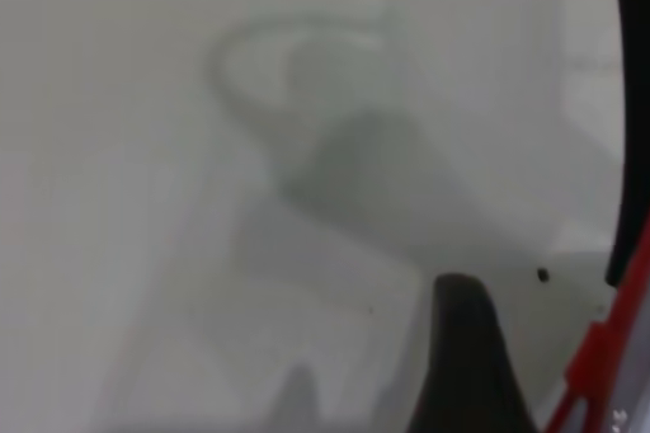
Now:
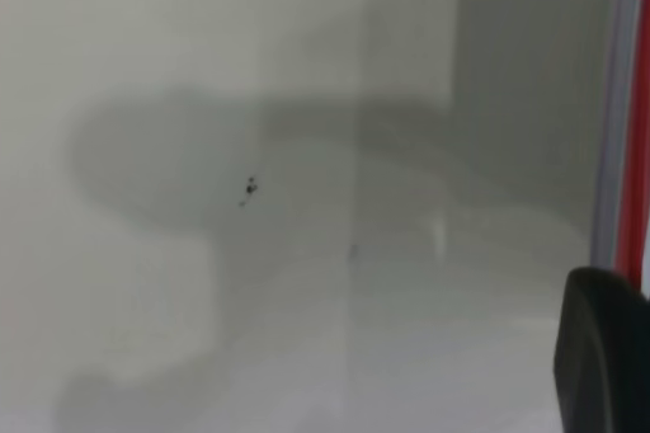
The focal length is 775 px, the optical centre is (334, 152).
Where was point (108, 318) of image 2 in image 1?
out of view
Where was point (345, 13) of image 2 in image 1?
[251, 418]
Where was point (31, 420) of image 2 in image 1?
out of view
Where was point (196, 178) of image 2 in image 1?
out of view
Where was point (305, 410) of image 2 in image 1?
out of view
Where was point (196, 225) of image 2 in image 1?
out of view
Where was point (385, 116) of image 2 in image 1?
out of view
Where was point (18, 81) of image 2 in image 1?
out of view
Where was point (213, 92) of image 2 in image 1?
out of view
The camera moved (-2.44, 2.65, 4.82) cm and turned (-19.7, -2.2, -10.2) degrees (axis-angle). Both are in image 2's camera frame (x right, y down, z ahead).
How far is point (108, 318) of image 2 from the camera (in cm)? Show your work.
Same point in image 1: out of view, so can't triangulate
Depth by eye: about 18.4 cm
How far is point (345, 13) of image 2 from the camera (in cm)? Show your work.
Same point in image 1: (251, 418)
Lens distortion: small
With the camera's turn undone = (251, 418) rotated by (19.7, 2.2, 10.2) degrees = (264, 128)
Disparity in y = 128 - 13 = 115 px
Pixels from centre = 128 - 152 = -24 px
Depth = (focal length * move down - pixels from centre * move ahead) / disparity = (775 * 2.65 - (-24) * 4.82) / 115 = (2053.75 - (-115.68)) / 115 = 2169.43 / 115 = 18.9 cm
